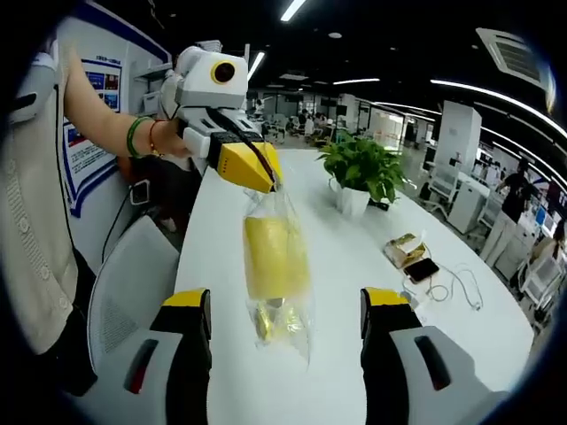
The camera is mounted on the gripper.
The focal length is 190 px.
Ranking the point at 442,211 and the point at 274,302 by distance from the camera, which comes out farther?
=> point at 442,211
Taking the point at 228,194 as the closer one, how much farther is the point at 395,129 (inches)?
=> 156.9
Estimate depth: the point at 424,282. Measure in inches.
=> 17.3
